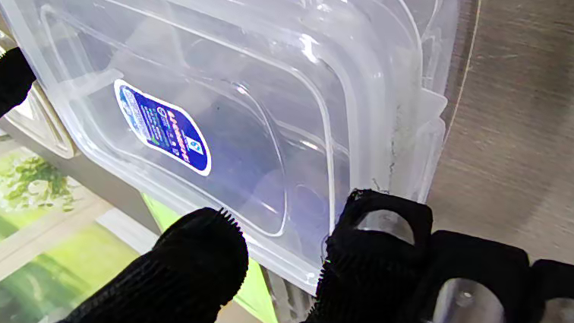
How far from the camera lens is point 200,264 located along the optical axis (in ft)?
0.35

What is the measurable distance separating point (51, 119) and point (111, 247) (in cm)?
27.9

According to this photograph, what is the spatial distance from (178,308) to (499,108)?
0.13 metres

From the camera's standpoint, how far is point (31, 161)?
30.90 inches

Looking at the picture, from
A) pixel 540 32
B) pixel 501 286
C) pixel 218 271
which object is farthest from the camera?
pixel 540 32

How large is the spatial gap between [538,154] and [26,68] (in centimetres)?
23.4

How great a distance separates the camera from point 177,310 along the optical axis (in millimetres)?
97

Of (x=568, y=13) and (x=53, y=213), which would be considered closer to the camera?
(x=568, y=13)

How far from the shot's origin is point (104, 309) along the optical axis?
3.58 inches

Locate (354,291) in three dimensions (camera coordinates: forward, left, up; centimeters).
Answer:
(9.2, -1.6, -2.9)

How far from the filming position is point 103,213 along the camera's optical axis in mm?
650

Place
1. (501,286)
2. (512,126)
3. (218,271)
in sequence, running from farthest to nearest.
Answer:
1. (512,126)
2. (218,271)
3. (501,286)

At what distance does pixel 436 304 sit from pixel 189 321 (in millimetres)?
56

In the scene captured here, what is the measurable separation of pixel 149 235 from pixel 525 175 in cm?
53.2

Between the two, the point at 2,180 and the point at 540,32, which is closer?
the point at 540,32

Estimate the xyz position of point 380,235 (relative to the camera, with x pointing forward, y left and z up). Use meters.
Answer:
(0.097, -0.023, -0.018)

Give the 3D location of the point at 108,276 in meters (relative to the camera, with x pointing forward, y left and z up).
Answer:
(0.548, 0.225, -0.147)

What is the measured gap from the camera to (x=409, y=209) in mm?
105

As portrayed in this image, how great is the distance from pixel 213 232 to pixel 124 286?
1.07 inches

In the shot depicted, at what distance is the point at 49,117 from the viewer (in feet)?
1.19

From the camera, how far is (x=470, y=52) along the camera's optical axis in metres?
0.15

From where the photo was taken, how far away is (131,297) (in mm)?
94

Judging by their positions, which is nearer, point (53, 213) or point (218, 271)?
point (218, 271)
